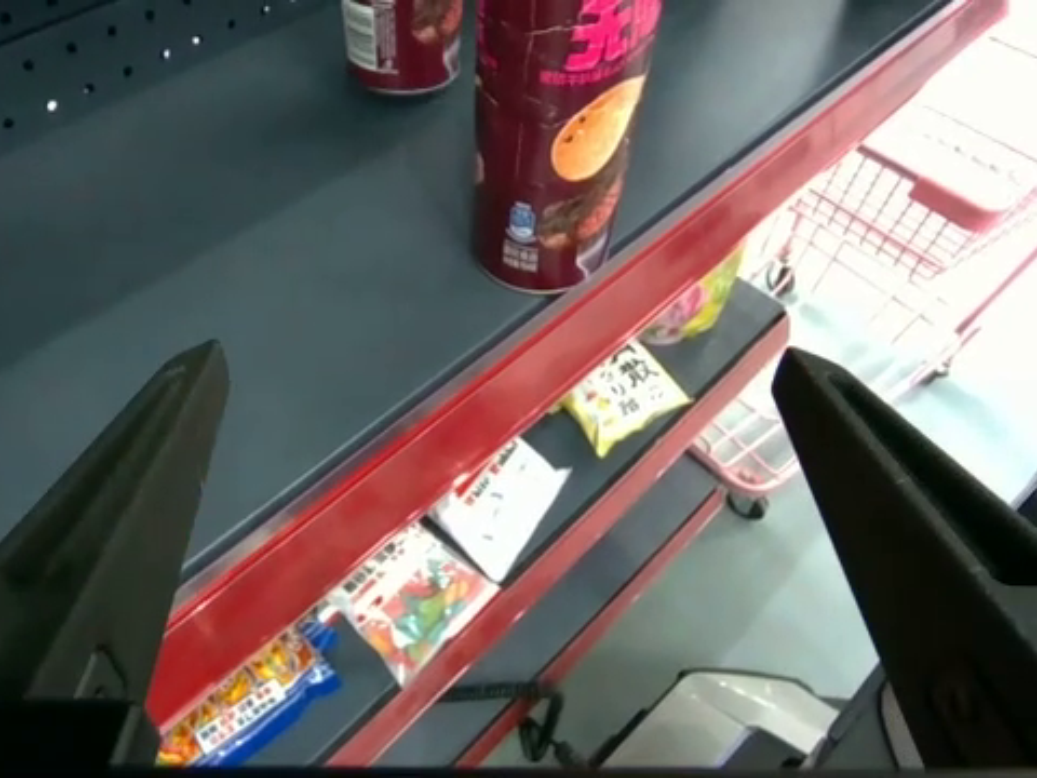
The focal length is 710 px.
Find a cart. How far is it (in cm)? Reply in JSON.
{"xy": [901, 240], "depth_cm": 75.7}
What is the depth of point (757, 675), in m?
0.959
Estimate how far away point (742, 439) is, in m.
1.239
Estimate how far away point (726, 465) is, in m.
1.198
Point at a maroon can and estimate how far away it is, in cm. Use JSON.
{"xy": [562, 46], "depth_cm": 24.3}
